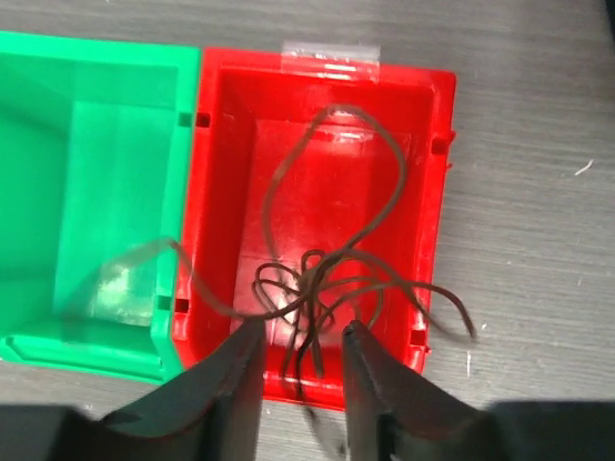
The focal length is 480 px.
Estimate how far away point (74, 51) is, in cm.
23.3
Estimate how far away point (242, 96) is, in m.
0.26
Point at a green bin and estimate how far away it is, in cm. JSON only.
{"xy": [79, 104], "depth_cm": 31.0}
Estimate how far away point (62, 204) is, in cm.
31.2
